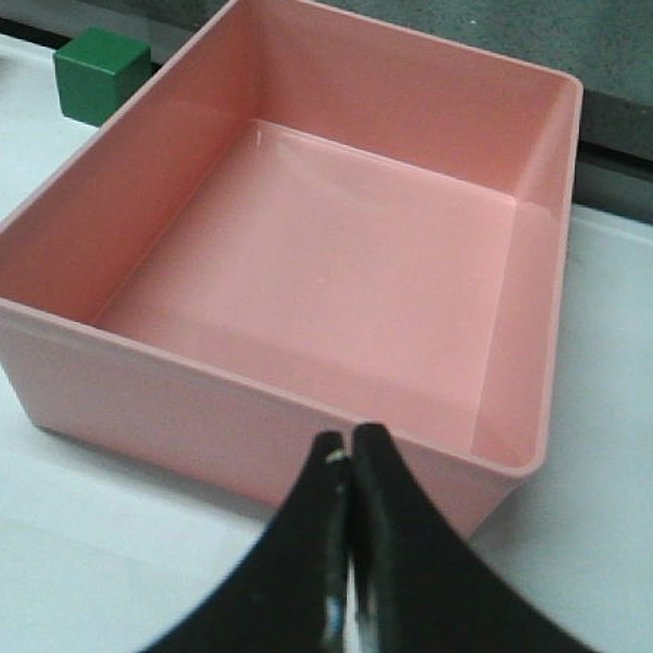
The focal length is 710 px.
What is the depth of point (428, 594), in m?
0.069
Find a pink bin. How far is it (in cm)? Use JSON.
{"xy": [308, 238], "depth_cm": 47.1}
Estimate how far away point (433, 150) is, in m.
0.535
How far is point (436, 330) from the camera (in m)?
0.434
